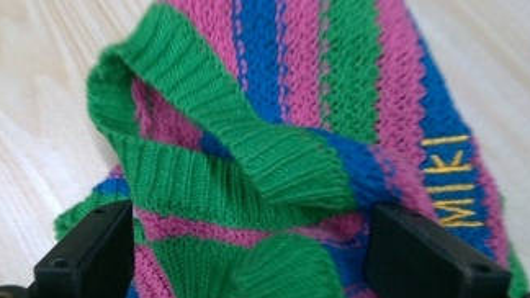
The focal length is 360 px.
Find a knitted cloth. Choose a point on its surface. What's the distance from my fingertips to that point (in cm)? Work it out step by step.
Where the fingertips would meet: at (243, 217), depth ≈ 11.2 cm
Knitted cloth: at (282, 69), depth ≈ 11.7 cm
Ahead = object depth − fingertip depth = 11.7 − 11.2 = 0.5 cm
Right of the fingertips ≈ 1.3 cm
Down from the fingertips ≈ -4.8 cm
Distance = √(ahead² + right² + down²) = √(0.5² + 1.3² + (-4.8)²) = 5.0 cm
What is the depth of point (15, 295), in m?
0.063
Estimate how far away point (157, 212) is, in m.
0.117
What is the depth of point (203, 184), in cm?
11.0
